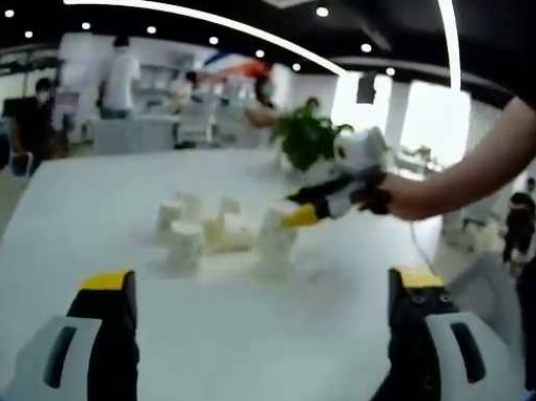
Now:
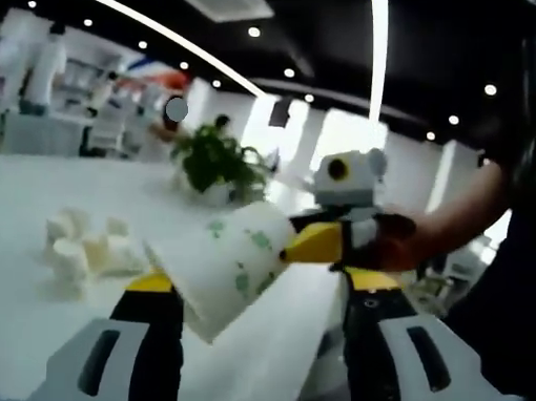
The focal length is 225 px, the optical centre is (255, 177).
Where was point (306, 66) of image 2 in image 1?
[381, 40]
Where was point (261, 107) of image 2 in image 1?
[345, 85]
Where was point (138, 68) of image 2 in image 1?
[214, 63]
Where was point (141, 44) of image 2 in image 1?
[212, 40]
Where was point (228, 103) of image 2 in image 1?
[312, 85]
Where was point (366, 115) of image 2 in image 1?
[448, 85]
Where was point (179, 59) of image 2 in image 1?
[253, 48]
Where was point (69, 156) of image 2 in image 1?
[165, 151]
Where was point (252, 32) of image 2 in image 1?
[320, 11]
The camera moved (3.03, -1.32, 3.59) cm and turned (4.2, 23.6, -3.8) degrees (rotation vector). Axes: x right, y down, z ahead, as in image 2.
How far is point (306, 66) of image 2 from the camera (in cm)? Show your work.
In image 1: (381, 40)
Lens distortion: too large to triangulate
Depth by eye ≈ 390.6 cm
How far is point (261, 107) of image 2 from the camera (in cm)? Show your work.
In image 1: (345, 85)
Lens distortion: too large to triangulate
Depth by eye ≈ 595.8 cm
